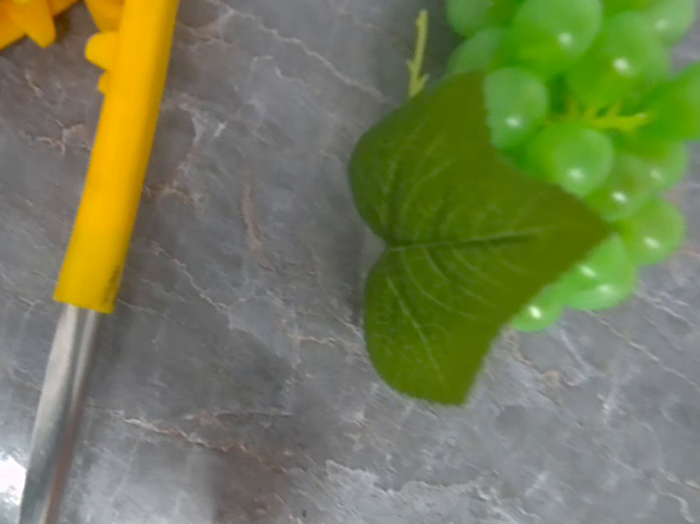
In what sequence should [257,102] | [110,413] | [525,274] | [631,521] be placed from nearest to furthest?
[525,274], [110,413], [257,102], [631,521]

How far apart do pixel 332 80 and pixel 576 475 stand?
0.551 feet

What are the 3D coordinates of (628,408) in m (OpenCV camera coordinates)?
(0.106, 0.056, 0.197)

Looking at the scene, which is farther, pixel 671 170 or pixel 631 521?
pixel 631 521

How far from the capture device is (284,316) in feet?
0.459

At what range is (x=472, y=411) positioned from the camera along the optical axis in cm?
16.8

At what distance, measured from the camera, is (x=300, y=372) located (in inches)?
5.58

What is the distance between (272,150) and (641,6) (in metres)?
0.102

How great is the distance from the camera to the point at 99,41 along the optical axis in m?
0.095

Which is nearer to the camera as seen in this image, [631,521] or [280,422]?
[280,422]

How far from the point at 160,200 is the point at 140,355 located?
0.149ft

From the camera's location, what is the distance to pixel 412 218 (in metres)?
0.120

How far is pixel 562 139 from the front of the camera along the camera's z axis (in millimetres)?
120

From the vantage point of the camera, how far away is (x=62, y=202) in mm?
112

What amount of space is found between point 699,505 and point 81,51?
0.286m

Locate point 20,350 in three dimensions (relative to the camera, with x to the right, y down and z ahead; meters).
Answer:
(-0.096, 0.024, 0.106)

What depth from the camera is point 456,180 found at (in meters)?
0.105

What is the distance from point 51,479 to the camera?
0.087 meters

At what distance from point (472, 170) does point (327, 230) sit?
2.23 inches

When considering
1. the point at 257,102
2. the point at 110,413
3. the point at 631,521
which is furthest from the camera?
the point at 631,521

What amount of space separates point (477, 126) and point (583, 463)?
0.148m

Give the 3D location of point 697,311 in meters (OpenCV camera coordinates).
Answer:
(0.135, 0.020, 0.211)

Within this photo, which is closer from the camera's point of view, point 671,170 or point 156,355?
point 156,355
